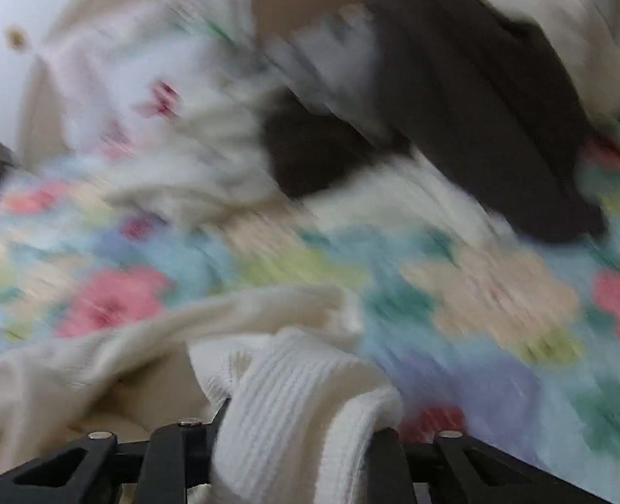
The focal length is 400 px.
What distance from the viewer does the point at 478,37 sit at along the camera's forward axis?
38.2 cm

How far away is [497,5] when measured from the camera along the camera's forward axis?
0.436m

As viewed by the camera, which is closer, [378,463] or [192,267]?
[378,463]

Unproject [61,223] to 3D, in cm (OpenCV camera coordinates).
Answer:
(-45.8, -6.9, 66.6)

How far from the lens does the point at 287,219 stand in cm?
50.7

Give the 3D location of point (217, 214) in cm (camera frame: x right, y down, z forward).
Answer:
(-11.6, -4.8, 50.7)

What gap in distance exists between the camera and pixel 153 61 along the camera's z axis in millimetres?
809

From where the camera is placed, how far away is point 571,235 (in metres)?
0.380

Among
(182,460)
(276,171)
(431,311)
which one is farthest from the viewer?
(276,171)

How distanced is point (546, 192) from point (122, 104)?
905mm

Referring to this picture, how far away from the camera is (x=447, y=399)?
9.80 inches

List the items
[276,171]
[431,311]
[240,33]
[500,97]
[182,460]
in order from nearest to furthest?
[182,460] → [431,311] → [500,97] → [276,171] → [240,33]

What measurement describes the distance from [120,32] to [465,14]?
0.821 metres

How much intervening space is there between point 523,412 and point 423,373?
7.9 centimetres

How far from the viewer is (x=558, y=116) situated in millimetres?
389

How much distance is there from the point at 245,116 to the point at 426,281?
1.129 feet

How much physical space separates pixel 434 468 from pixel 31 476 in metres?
0.088

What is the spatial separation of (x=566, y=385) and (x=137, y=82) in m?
0.963

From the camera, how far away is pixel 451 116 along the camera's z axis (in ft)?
1.342

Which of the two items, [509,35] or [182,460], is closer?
[182,460]

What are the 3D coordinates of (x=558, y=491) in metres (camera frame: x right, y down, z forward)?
(0.048, 0.041, 0.056)

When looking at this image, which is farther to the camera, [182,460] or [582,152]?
[582,152]

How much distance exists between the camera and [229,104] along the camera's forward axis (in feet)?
1.807
